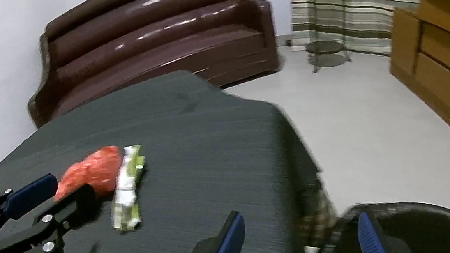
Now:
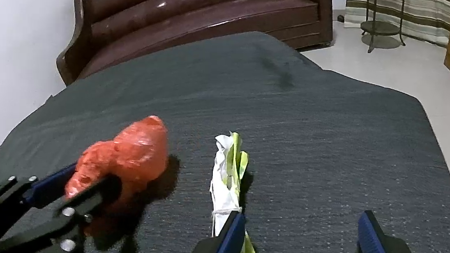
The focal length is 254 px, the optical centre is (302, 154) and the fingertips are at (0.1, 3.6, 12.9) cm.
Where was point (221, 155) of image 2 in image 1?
[126, 161]
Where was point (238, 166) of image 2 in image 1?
[135, 167]
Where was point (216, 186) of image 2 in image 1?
[120, 185]
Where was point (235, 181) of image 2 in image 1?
[132, 180]
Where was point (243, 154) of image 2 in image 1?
[139, 158]
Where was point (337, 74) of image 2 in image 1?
[235, 95]
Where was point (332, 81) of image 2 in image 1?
[225, 102]
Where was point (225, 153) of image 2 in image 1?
[128, 159]
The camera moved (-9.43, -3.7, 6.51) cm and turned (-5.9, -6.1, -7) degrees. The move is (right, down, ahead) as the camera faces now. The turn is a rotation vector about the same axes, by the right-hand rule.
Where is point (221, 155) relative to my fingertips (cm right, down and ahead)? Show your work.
In image 1: (126, 161)
Lens distortion: too large to triangulate
Depth by eye ≈ 15.3 cm
Right of the camera ≈ -5.1 cm
Down from the camera ≈ 0.0 cm
From the fingertips = (right, down, depth) - fingertips = (-5.1, 0.0, 15.3) - (0.1, 3.6, 12.9) = (-5.2, -3.6, 2.4) cm
Between the fingers? no
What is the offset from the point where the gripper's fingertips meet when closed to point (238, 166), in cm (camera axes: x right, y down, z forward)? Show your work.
In image 1: (135, 167)
Lens distortion: too large to triangulate
Depth by eye ≈ 15.7 cm
Right of the camera = (x - centre x) × depth / focal length = (238 - 302) × 15.7 / 254 = -4.0 cm
Down from the camera = (y - centre y) × depth / focal length = (166 - 154) × 15.7 / 254 = 0.7 cm
From the fingertips = (right, down, depth) - fingertips = (-4.0, 0.7, 15.7) - (0.1, 3.6, 12.9) = (-4.1, -2.9, 2.8) cm
Between the fingers? no
